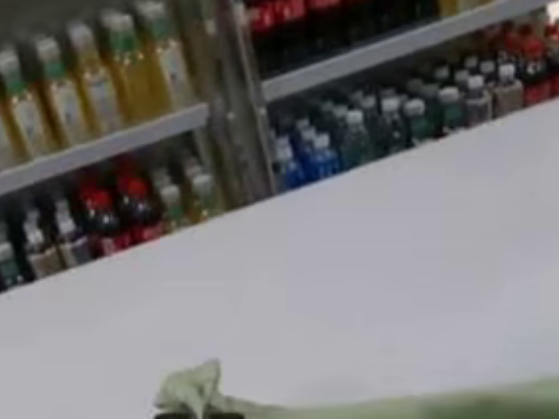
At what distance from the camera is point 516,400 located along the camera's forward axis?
326 millimetres

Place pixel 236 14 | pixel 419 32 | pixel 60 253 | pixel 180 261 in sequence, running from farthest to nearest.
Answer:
pixel 419 32 > pixel 60 253 > pixel 236 14 > pixel 180 261

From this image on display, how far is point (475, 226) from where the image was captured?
0.506 meters

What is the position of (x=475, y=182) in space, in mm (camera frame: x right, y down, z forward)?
(154, -20, 568)

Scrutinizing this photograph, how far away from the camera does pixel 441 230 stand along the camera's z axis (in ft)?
1.669

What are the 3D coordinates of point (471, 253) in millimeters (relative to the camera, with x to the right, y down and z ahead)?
(127, 32, 474)

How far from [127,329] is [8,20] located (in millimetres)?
1163

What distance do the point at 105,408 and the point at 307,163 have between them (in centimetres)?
106.7

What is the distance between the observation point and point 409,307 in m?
0.429

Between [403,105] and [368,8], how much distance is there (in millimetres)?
225

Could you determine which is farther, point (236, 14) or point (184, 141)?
point (184, 141)

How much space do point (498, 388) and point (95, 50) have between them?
40.70 inches

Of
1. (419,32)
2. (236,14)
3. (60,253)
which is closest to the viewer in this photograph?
(236,14)

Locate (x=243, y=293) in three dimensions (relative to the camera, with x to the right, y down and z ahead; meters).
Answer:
(-0.027, 0.061, 0.477)

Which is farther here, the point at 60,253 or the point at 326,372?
the point at 60,253

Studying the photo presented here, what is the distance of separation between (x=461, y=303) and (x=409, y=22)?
110.0cm

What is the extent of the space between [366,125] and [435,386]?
44.69 inches

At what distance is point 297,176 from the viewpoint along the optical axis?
1390 mm

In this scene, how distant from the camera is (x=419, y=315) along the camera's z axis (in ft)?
1.378

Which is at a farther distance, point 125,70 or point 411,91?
point 411,91

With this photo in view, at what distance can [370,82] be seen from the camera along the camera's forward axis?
5.359ft

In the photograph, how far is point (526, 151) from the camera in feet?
1.977

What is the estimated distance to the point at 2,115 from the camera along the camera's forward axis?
1.159 meters
